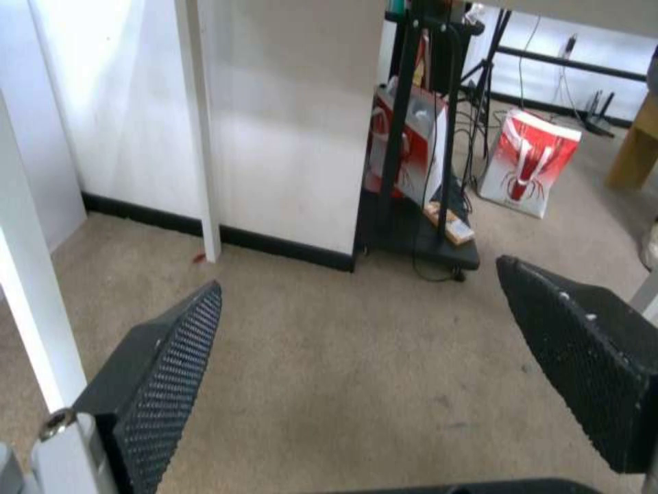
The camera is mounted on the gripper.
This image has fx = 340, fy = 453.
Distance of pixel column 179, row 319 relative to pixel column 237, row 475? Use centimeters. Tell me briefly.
62.5 centimetres
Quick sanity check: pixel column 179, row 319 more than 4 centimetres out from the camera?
Yes
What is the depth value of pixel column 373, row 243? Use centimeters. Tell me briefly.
Somewhere near 106.5 centimetres.
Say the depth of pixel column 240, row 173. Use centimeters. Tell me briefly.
95.0 centimetres from the camera.
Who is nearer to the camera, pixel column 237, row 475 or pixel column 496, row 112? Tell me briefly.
I'd say pixel column 237, row 475.
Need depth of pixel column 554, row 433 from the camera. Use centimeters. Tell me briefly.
77.9 centimetres or so.
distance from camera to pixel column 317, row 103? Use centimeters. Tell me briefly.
Approximately 83.8 centimetres.
